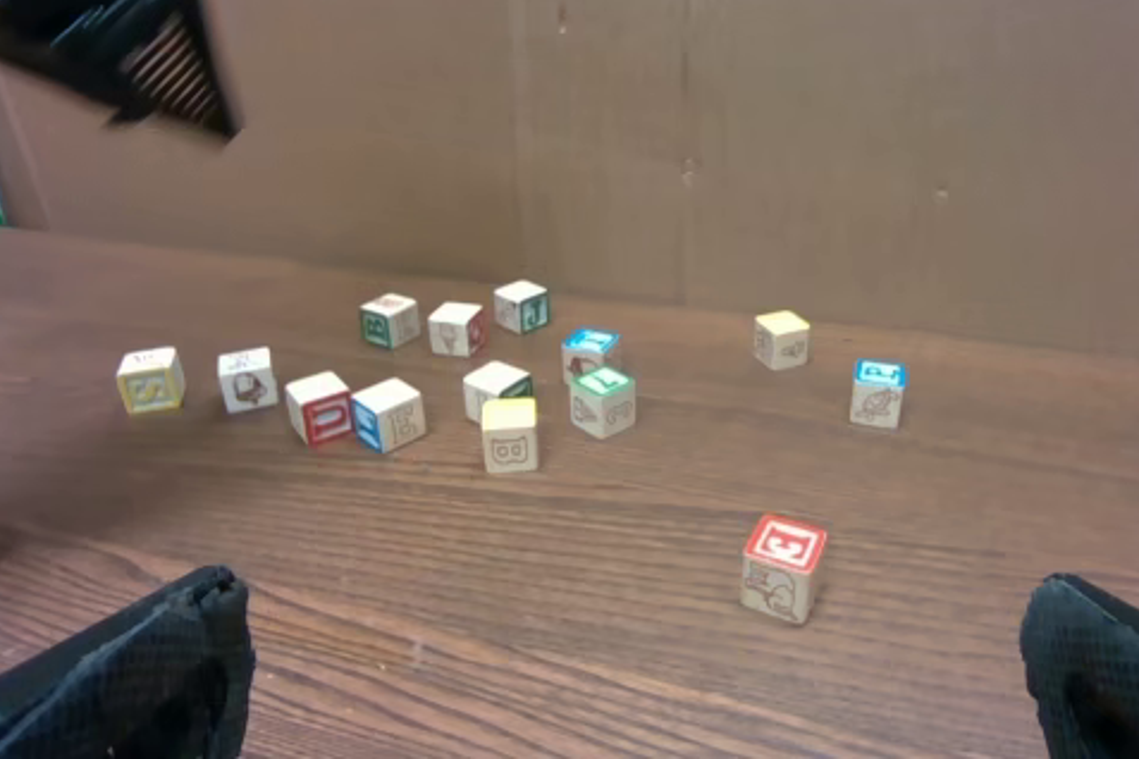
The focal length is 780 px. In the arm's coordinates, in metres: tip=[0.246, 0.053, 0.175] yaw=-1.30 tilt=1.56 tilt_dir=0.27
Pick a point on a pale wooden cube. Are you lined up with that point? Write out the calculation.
Pale wooden cube: at (786, 545)
Going straight down, the gripper lands: below the picture
Gap right in the picture ≈ 0.057 m
Gap up in the picture ≈ 0.192 m
Picture right, in the arm's axes = (cos(yaw), sin(yaw)) = (cos(-1.30), sin(-1.30)) = (0.267, -0.964)
Picture up, in the arm's axes = (-sin(yaw), cos(yaw)) = (0.964, 0.267)
Move = gap right × picture right + gap up × picture up = 0.057 × (0.267, -0.964) + 0.192 × (0.964, 0.267) = (0.200, -0.004) m
Target = tip + move = (0.246, 0.053) + (0.200, -0.004) = (0.446, 0.049) m
Distance to move = √(0.200² + (-0.004)²) = 0.200 m
Lined up (within 0.02 m)? 0.200 ≥ 0.02, so no
